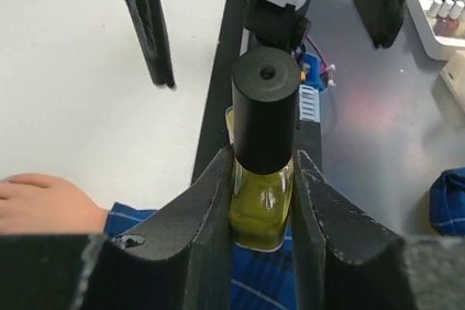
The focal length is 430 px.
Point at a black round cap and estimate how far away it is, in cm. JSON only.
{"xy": [267, 74], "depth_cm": 9.5}
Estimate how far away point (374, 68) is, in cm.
72.8
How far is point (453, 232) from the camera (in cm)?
50.2
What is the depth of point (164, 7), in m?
0.73
